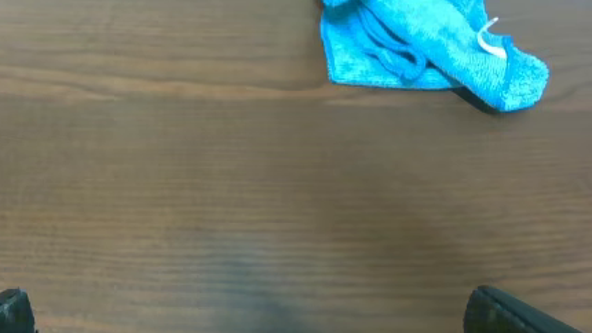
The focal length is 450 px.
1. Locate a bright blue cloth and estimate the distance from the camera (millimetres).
x=410, y=4, 336 mm
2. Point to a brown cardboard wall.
not visible
